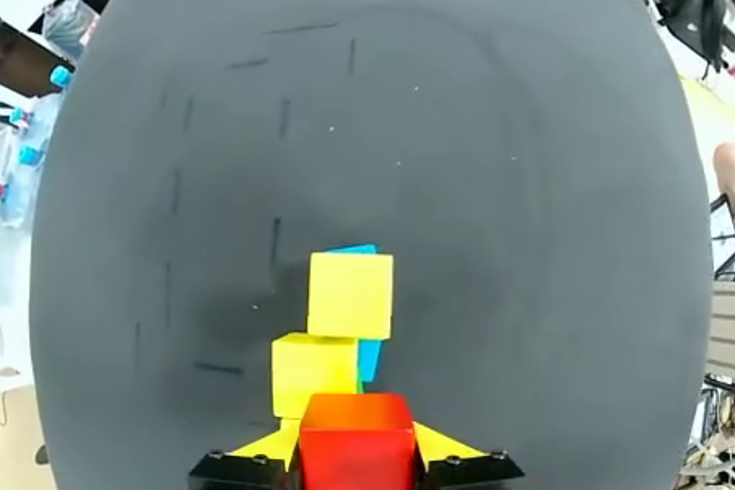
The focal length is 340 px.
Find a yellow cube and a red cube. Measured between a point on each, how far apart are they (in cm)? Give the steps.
Yellow cube: pixel (352, 285), depth ≈ 12.3 cm
Red cube: pixel (356, 435), depth ≈ 9.0 cm
Difference in the image plane ≈ 4.3 cm
Depth difference = 12.3 − 9.0 = 3.3 cm
Distance = √(difference in the image plane² + depth difference²) = √(4.3² + 3.3²) = 5.4 cm
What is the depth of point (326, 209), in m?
0.213
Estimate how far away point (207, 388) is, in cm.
22.3
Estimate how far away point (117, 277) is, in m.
0.229
